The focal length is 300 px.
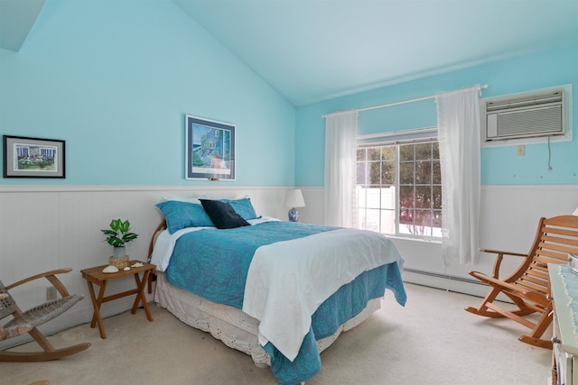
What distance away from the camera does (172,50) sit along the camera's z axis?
3.30 metres

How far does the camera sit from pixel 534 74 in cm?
305

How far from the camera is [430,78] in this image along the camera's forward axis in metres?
3.70

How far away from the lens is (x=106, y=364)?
203 centimetres

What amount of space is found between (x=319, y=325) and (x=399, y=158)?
2783 millimetres

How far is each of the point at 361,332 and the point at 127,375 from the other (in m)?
1.74

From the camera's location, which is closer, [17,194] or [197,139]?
[17,194]

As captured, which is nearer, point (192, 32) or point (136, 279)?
point (136, 279)

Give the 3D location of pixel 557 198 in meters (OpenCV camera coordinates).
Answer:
(2.64, 0.06, 2.94)

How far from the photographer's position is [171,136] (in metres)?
3.32

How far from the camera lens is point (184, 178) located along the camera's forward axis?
11.4 ft

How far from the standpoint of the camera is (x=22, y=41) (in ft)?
7.04

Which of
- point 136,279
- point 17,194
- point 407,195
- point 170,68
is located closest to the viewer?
point 17,194

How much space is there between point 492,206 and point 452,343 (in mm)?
1689

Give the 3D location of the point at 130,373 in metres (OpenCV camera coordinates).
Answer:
(-1.02, 1.17, 1.93)

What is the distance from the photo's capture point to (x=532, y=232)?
3070 millimetres

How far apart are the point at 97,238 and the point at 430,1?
3.72 m

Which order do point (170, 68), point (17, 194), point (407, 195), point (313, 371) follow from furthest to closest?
1. point (407, 195)
2. point (170, 68)
3. point (17, 194)
4. point (313, 371)

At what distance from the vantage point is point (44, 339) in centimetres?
204

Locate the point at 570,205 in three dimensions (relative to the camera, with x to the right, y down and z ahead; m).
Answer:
(2.71, 0.12, 2.88)

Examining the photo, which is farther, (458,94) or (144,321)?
(458,94)

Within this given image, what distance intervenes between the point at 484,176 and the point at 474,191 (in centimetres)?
22

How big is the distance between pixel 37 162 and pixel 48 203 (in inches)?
13.2
